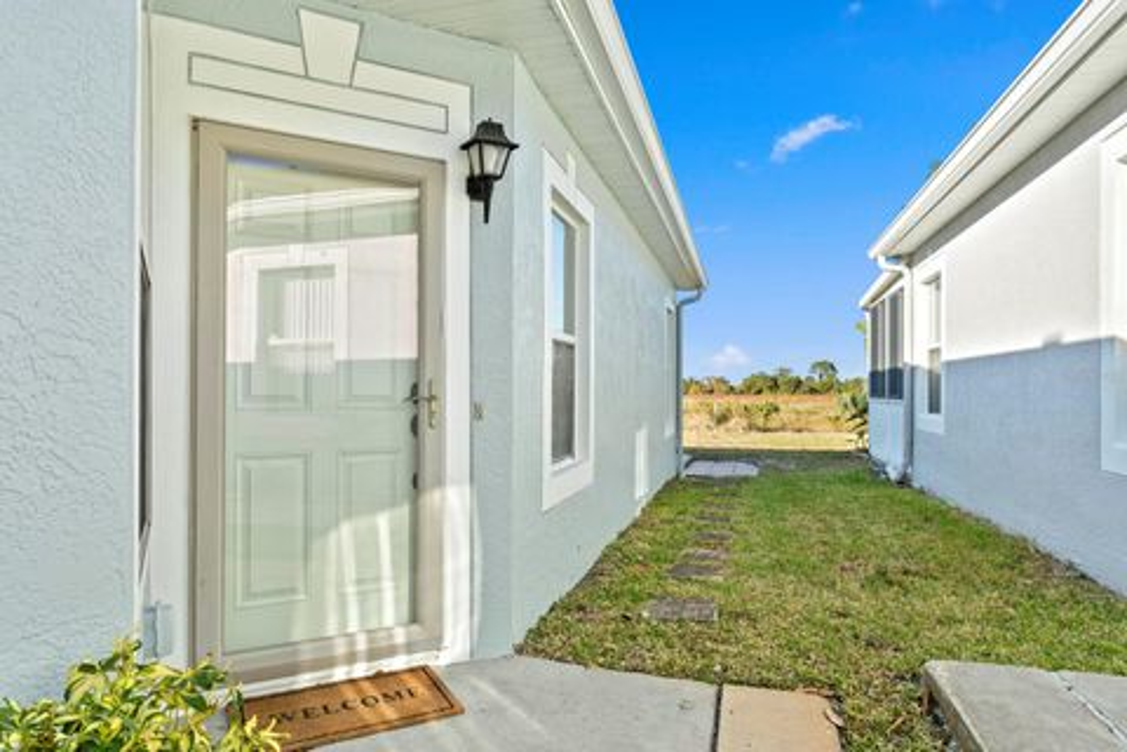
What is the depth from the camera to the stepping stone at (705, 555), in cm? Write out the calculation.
Edge pixels: (683, 553), (727, 555)
Actual size parallel to the image plane ≈ 34.3 cm
Size in pixels = sqrt((727 - 683)^2 + (555 - 553)^2) = 44 px
Focal length ≈ 700 px
Distance from the camera = focal length * actual size / size in pixels = 700 * 34.3 / 44 = 545.7 cm
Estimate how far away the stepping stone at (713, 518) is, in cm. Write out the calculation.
Edge pixels: (696, 517), (730, 519)
Actual size parallel to the image plane ≈ 33.5 cm
Size in pixels = sqrt((730 - 696)^2 + (519 - 517)^2) = 34 px
Distance from the camera = focal length * actual size / size in pixels = 700 * 33.5 / 34 = 689.7 cm
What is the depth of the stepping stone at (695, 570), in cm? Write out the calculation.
Edge pixels: (668, 571), (721, 570)
Actual size parallel to the image plane ≈ 36.3 cm
Size in pixels = sqrt((721 - 668)^2 + (571 - 570)^2) = 53 px
Distance from the camera = focal length * actual size / size in pixels = 700 * 36.3 / 53 = 479.4 cm
